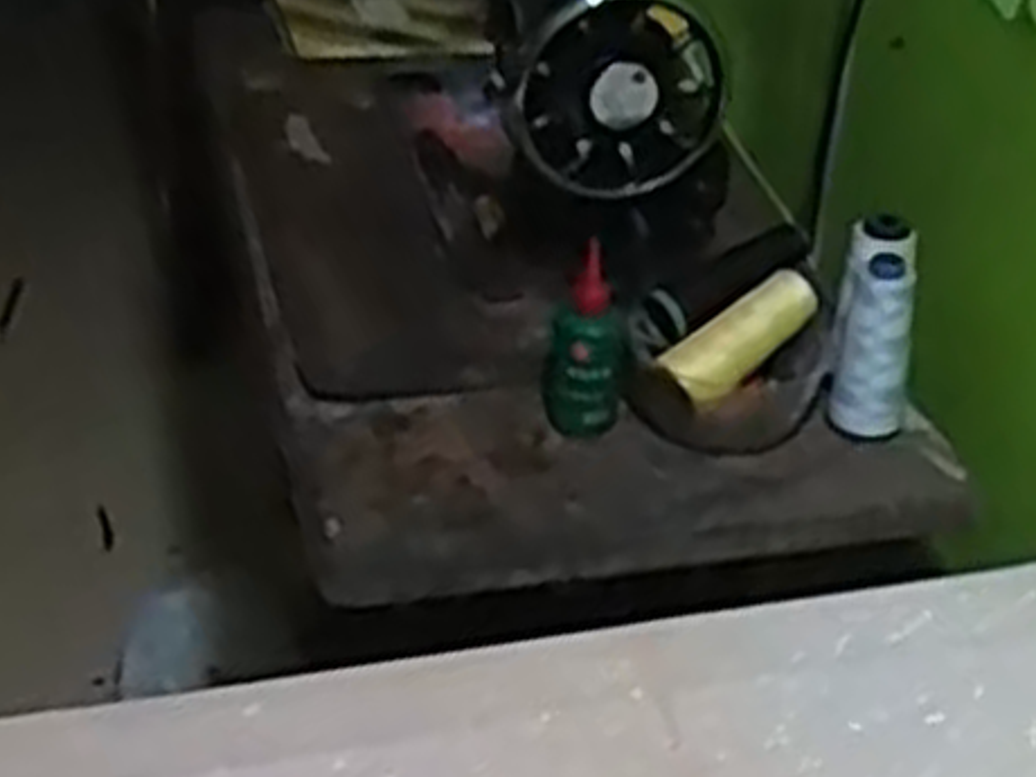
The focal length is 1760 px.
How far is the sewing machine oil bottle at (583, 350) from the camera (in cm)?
104.5
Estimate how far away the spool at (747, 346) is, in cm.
105.7
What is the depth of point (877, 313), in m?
1.062
